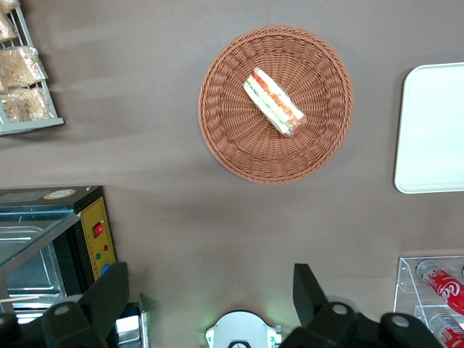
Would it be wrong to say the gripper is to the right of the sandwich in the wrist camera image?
yes
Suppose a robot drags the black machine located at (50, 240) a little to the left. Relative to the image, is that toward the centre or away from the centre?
away from the centre
